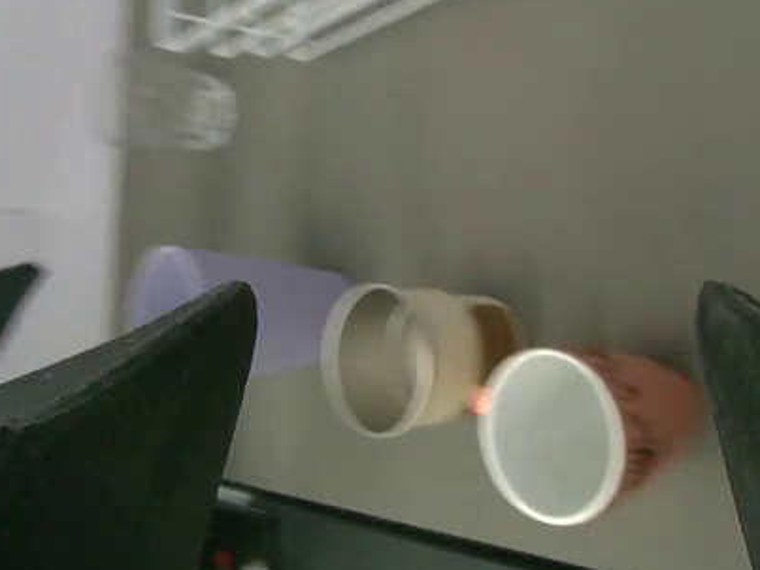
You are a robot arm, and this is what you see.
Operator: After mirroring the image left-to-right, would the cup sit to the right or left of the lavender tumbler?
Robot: left
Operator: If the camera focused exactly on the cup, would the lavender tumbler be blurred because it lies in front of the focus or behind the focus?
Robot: behind the focus
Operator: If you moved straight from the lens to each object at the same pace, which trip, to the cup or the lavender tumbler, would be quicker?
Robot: the cup
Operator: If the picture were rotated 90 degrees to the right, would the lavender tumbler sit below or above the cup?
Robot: above
